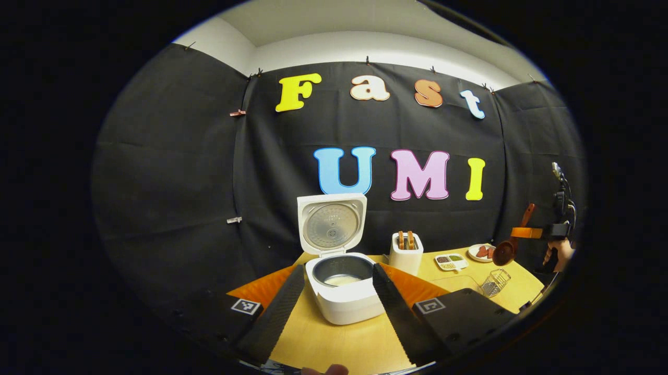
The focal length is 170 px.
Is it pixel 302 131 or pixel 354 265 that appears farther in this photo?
pixel 302 131

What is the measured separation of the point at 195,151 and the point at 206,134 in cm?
12.8

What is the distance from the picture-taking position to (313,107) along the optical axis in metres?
0.843

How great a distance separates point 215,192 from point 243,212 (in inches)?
9.10

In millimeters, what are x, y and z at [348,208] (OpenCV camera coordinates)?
(42, 63, 552)

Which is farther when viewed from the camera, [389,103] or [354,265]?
[389,103]

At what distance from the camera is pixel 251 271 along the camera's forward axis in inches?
36.89

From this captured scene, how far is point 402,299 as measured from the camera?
0.075 meters

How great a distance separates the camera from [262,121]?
2.837 feet

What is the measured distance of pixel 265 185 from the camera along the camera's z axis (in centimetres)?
90.6

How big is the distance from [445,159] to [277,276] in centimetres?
100.9

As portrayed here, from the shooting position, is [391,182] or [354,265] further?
[391,182]

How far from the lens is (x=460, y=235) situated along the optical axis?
834mm

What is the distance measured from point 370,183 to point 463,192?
60.4 cm

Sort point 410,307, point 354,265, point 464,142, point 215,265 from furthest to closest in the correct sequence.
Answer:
point 464,142, point 215,265, point 354,265, point 410,307

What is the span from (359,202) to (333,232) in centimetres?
15.4

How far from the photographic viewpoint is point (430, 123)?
0.789 metres

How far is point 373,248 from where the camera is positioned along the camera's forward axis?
0.896 m

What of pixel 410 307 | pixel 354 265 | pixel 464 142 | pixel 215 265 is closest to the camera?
pixel 410 307

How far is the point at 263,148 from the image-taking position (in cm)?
86.9

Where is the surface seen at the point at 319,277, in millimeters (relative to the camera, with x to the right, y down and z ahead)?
(-55, 324, 485)

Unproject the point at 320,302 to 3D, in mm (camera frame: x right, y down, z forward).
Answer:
(-41, 319, 336)

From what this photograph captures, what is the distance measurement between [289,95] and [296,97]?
0.175 feet
